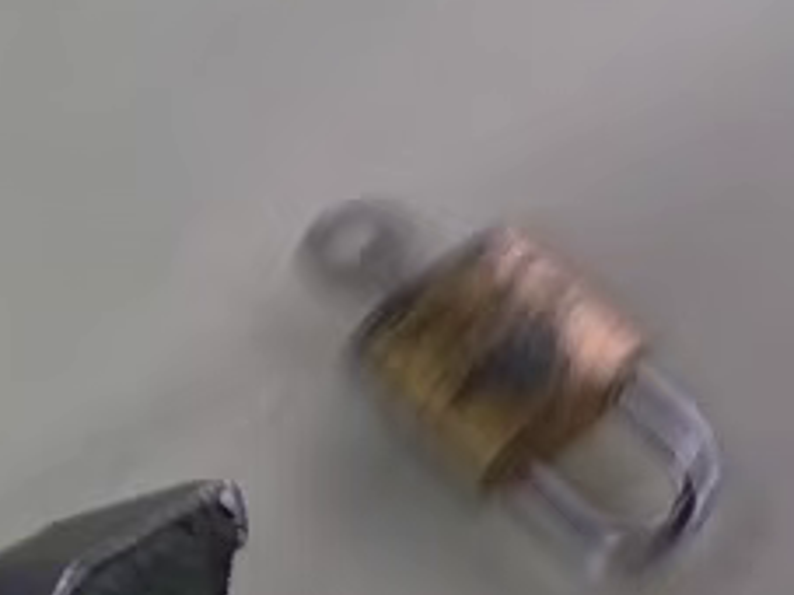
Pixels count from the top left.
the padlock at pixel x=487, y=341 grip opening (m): 0.025
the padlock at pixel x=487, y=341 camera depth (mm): 148
